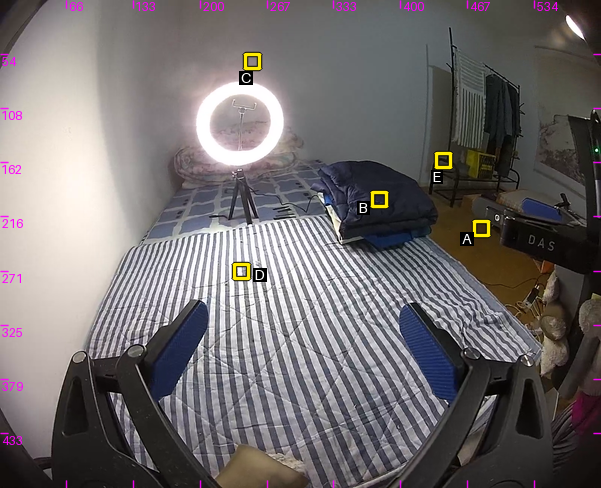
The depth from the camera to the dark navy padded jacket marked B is 58.9 cm.
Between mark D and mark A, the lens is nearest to mark D.
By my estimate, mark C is 134.6 cm from the camera.
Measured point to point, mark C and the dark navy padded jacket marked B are 155.3 cm apart.
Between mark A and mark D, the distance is 182.9 cm.
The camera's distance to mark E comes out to 172.6 cm.
